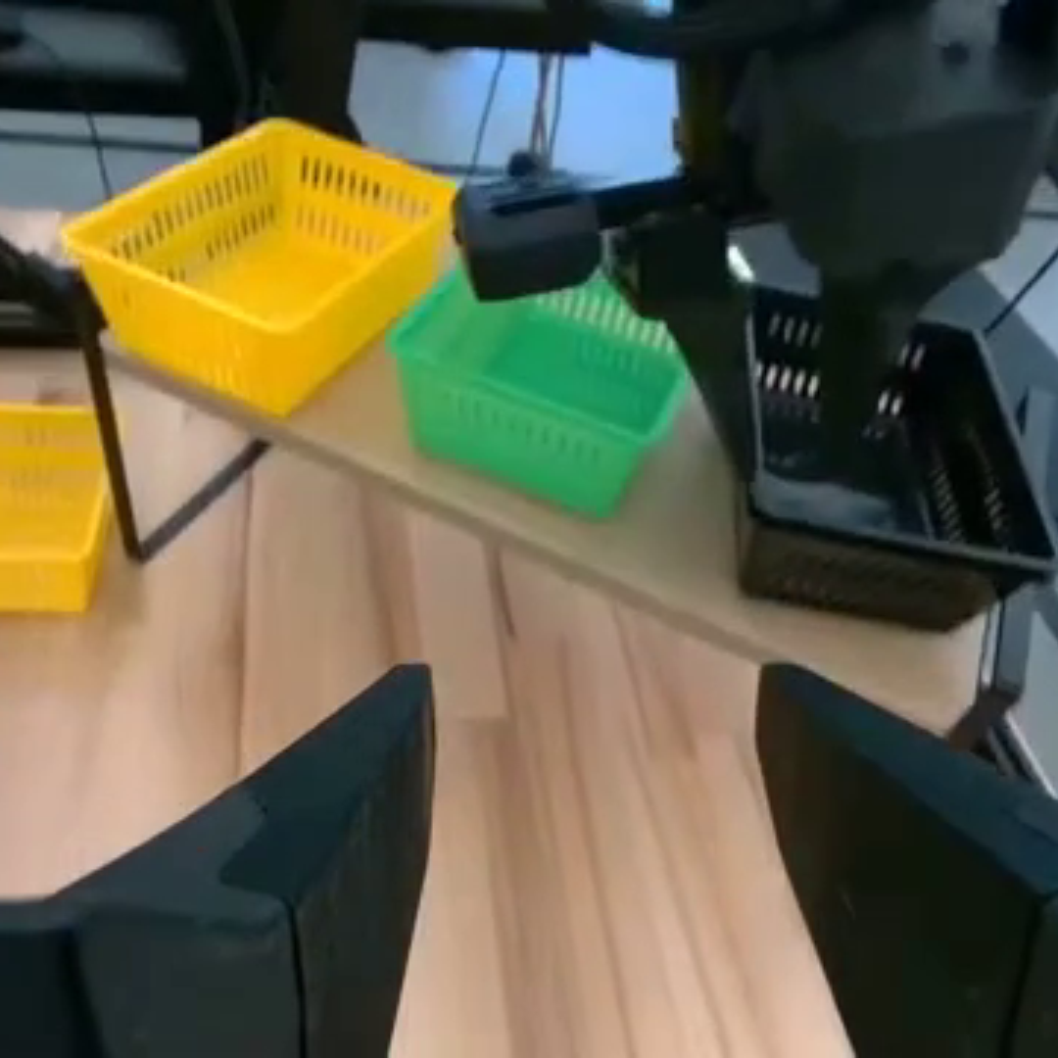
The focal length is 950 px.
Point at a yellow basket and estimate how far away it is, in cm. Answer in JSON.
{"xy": [268, 251], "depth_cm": 48.9}
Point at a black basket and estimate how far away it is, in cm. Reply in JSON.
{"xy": [944, 506], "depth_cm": 40.2}
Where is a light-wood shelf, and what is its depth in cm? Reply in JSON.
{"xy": [680, 551], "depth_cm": 39.0}
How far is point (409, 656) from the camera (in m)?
0.516
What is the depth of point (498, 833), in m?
0.451
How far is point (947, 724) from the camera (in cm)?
34.9
